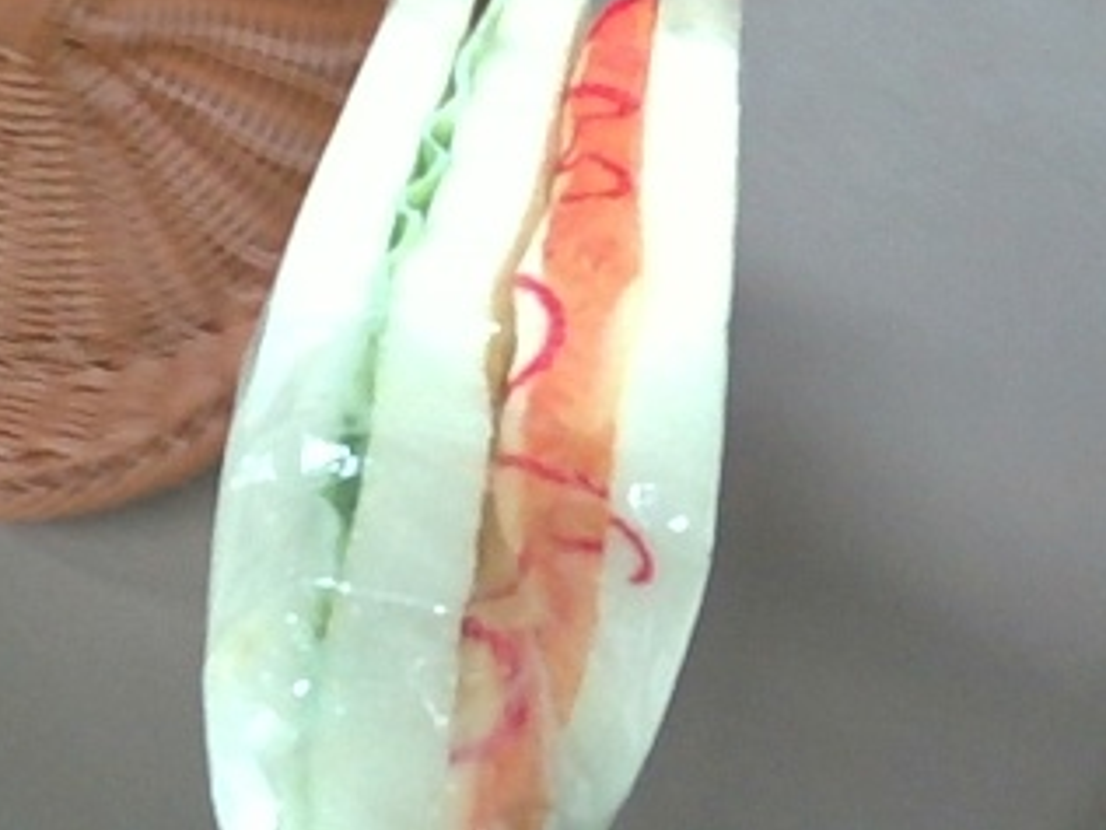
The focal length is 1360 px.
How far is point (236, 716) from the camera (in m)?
0.127
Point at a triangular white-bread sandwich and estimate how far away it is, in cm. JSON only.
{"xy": [474, 429], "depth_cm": 14.3}
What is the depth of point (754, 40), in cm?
37.1
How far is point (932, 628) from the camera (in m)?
0.382
